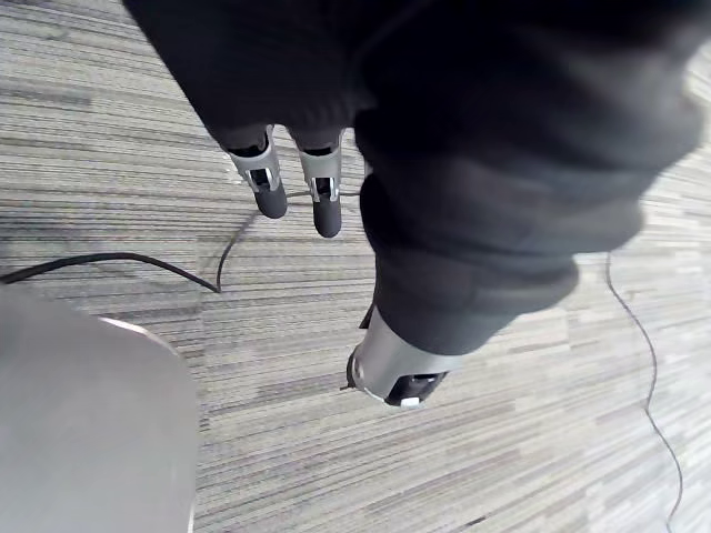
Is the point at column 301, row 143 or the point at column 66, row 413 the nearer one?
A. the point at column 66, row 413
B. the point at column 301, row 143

B

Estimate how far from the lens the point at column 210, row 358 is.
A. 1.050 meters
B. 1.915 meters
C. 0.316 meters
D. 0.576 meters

D

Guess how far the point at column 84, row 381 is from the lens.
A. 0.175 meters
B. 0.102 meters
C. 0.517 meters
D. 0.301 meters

A

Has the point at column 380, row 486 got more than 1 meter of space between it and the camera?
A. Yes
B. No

B

